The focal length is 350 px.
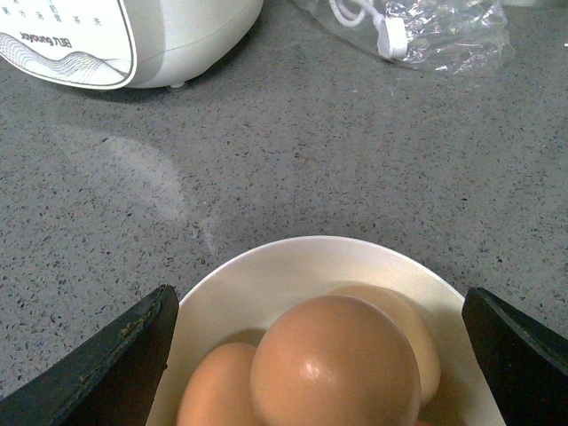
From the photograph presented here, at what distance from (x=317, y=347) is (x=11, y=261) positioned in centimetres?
19.6

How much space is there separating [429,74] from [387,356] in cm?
28.4

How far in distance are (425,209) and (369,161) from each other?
50mm

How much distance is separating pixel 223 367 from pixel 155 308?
0.040 metres

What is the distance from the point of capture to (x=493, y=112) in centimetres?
26.3

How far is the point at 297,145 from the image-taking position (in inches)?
9.72

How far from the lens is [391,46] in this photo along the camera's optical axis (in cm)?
29.6

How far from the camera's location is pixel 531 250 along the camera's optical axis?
0.611ft

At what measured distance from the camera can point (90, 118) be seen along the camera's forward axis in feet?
0.912

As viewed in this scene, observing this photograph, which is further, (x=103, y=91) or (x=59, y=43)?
(x=103, y=91)

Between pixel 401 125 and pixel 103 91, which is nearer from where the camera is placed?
pixel 401 125

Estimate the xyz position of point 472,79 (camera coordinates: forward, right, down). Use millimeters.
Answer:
(292, 156, -115)

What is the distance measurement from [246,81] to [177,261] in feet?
0.595

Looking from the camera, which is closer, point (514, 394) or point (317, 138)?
point (514, 394)

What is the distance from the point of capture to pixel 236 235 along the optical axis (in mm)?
200

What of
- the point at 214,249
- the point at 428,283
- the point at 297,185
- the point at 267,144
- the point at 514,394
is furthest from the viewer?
the point at 267,144

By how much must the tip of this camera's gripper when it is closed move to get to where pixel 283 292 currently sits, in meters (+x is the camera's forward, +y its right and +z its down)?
(0.043, -0.008, 0.008)

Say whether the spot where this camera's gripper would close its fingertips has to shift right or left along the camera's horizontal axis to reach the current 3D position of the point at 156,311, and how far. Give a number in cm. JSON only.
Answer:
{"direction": "left", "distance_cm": 4.0}

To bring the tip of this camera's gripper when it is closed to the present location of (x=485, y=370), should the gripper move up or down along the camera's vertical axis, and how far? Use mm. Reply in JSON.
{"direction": "down", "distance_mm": 18}

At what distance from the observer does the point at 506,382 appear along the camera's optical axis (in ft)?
0.275

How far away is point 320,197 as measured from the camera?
215 millimetres

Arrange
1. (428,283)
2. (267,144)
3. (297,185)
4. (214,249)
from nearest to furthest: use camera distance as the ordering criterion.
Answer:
(428,283) < (214,249) < (297,185) < (267,144)

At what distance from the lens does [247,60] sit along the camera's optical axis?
1.063 ft

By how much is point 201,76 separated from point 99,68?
0.287 ft

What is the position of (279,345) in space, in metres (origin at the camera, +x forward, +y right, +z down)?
(0.088, -0.001, 0.032)

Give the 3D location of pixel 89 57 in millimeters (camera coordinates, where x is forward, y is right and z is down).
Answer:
(241, -135, -110)

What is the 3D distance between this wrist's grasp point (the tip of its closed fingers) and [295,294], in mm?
45
